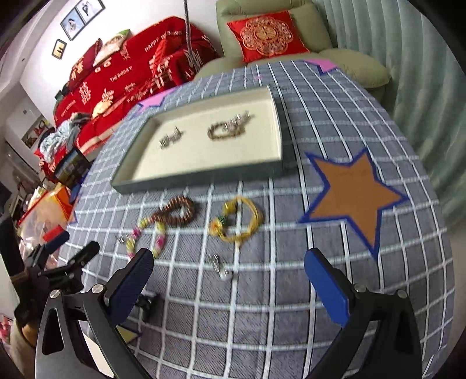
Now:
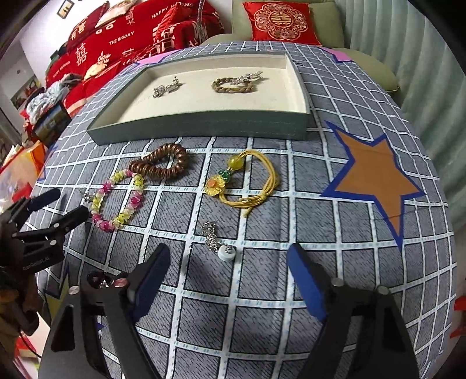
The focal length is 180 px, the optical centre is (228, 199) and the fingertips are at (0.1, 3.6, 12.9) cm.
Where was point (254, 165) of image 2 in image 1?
[244, 206]
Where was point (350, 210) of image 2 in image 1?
[323, 232]
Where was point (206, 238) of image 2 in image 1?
[213, 265]
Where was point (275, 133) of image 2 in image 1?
[259, 175]
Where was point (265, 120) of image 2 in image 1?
[248, 170]
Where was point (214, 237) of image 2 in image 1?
[217, 264]
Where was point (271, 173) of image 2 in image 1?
[255, 214]
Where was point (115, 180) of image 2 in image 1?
[142, 226]
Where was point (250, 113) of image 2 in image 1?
[237, 167]
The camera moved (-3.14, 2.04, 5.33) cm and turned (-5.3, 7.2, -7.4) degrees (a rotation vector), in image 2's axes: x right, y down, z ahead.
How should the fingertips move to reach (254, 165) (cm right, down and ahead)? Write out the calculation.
Same point in image 1: (244, 206)
Lens distortion: small
With the camera's turn undone = (244, 206) rotated by (5.3, -7.2, 7.4) degrees = (221, 190)
Parallax in x = 221 - 254 = -33 px
Pixels from centre = 221 - 228 = -7 px
Depth = (focal length · move right - pixels from centre · move ahead) / parallax = (180 · (-3.14) - (-7) · 5.33) / (-33) = (-565.2 - (-37.31)) / (-33) = -527.89 / (-33) = 16.0 cm
Right of the camera = (x - centre x) · depth / focal length = (254 - 228) · 16.0 / 180 = 2.3 cm
Down from the camera = (y - centre y) · depth / focal length = (165 - 199) · 16.0 / 180 = -3.0 cm
Offset = (right, down, depth) - fingertips = (2.3, -3.0, 16.0) - (0.1, 3.6, 12.9) = (2.2, -6.6, 3.1) cm
Between the fingers? no
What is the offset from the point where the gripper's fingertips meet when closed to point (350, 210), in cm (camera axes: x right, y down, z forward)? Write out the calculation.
Same point in image 1: (323, 232)
Lens distortion: too large to triangulate
Estimated depth ≈ 12.8 cm
Right of the camera ≈ 10.5 cm
Down from the camera ≈ 0.9 cm
Offset = (right, down, depth) - fingertips = (10.5, 0.9, 12.8) - (0.1, 3.6, 12.9) = (10.4, -2.7, -0.1) cm
Between the fingers? no
